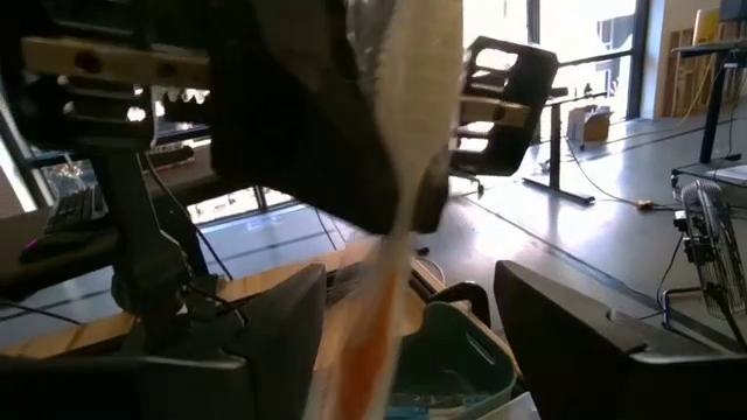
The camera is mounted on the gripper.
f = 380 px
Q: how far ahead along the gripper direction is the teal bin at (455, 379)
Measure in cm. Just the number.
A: 21.8
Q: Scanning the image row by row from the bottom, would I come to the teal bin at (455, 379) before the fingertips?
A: yes
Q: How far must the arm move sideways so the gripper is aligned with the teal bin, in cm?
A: right: 6.9
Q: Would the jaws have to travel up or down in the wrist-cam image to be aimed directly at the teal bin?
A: down
